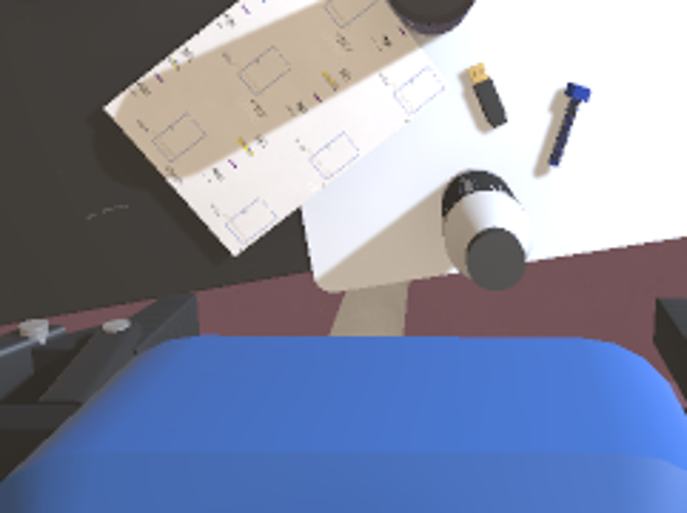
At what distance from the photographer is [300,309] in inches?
53.62

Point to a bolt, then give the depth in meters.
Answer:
(571,112), 0.461 meters

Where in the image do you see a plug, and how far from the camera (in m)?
(488, 95), 0.469 m

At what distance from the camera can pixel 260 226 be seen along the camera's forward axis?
1.677ft

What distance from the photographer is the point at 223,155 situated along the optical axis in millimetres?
501

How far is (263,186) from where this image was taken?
50.3cm

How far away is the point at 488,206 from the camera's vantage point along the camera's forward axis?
1.234ft

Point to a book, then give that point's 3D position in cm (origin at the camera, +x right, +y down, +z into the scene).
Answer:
(280, 95), at (-4.1, -10.9, 48.6)

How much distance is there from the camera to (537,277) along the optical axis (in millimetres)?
1294

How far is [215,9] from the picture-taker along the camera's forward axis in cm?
48.8

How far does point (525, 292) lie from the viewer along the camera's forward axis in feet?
4.277

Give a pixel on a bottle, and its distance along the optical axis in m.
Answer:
[486,215], 0.370 m
